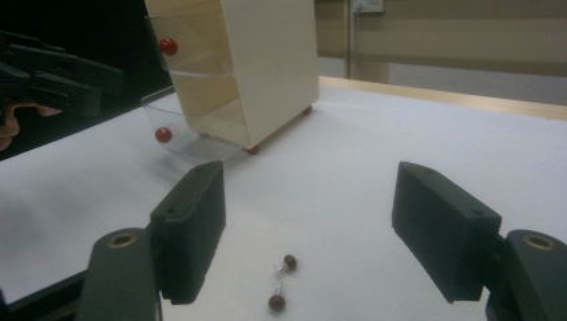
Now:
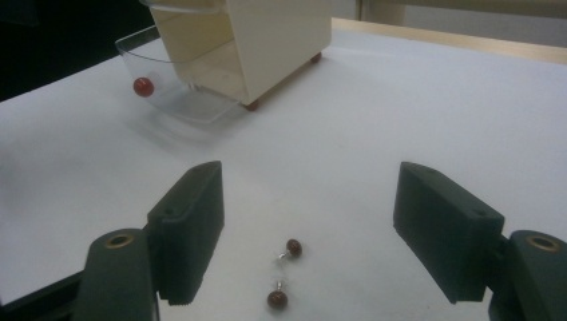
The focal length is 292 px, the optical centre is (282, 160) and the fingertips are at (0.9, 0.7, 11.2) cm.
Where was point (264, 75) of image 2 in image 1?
[263, 124]
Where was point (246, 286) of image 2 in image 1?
[249, 294]
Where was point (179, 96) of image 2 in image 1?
[190, 143]
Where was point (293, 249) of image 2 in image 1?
[290, 263]
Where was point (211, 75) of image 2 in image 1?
[218, 125]
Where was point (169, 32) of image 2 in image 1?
[184, 91]
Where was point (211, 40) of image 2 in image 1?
[219, 98]
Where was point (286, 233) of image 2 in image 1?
[283, 251]
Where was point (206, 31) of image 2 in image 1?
[215, 90]
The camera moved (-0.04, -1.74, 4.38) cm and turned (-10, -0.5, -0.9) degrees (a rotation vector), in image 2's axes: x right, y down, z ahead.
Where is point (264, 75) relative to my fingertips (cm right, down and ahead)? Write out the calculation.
In image 1: (263, 124)
Lens distortion: small
Without the rotation = (263, 124) rotated by (10, 0.5, 0.9) degrees = (266, 70)
Disparity in y = 70 - 75 = -5 px, too small to triangulate
Depth by eye ≈ 28.8 cm
Right of the camera = (x - centre x) · depth / focal length = (264 - 282) · 28.8 / 292 = -1.8 cm
Down from the camera = (y - centre y) · depth / focal length = (75 - 160) · 28.8 / 292 = -8.4 cm
Offset = (right, down, depth) - fingertips = (-1.8, -8.4, 28.8) - (0.9, 0.7, 11.2) = (-2.7, -9.1, 17.6) cm
Is that point where the fingertips would close? no
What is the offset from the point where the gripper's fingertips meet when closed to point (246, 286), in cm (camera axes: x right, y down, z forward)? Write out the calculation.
In image 1: (249, 294)
Lens distortion: small
Without the rotation = (249, 294) rotated by (10, 0.5, 0.9) degrees = (252, 236)
Disparity in y = 236 - 286 = -50 px
Pixels from centre = 236 - 160 = 76 px
Depth = (focal length · move down - pixels from centre · move ahead) / disparity = (292 · (-1.74) - 76 · 4.38) / (-50) = (-508.08 - 332.88) / (-50) = -840.96 / (-50) = 16.8 cm
Right of the camera = (x - centre x) · depth / focal length = (246 - 282) · 16.8 / 292 = -2.1 cm
Down from the camera = (y - centre y) · depth / focal length = (286 - 160) · 16.8 / 292 = 7.2 cm
Offset = (right, down, depth) - fingertips = (-2.1, 7.2, 16.8) - (0.9, 0.7, 11.2) = (-3.0, 6.5, 5.6) cm
Is that point where the fingertips would close? no
